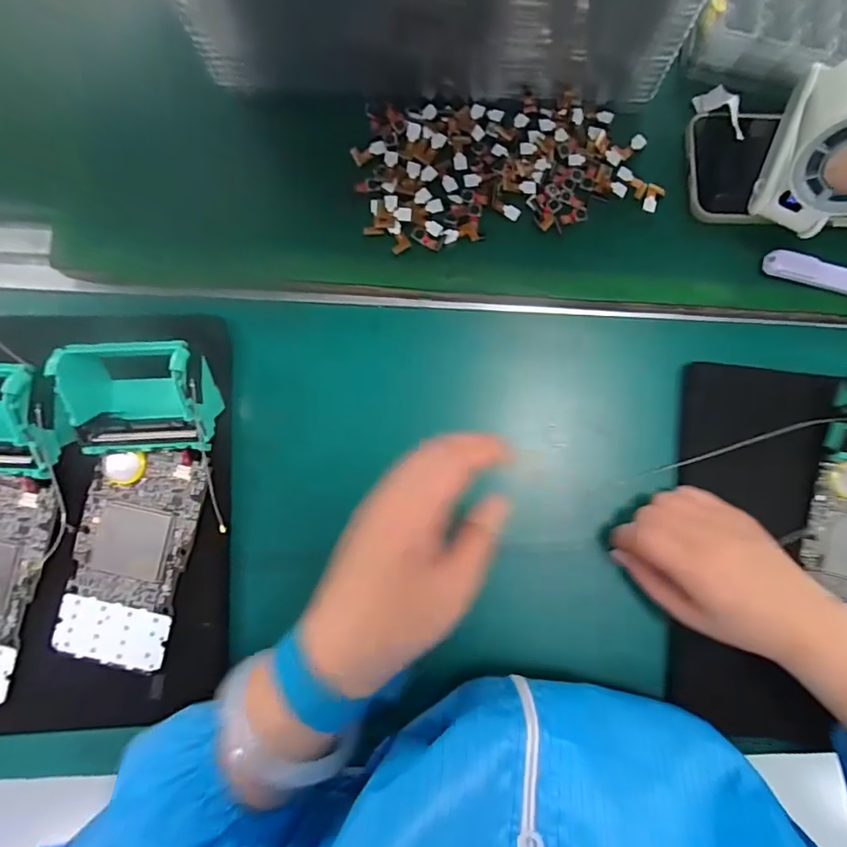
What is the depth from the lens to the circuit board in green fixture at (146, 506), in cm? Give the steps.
Edge pixels: (138, 341), (146, 674)
True size across the view ≈ 18.7 cm
Apparent size = √((146 − 138)² + (674 − 341)²) = 333 px
Focal length ≈ 480 px
Depth = focal length × true size / apparent size = 480 × 18.7 / 333 = 27.0 cm
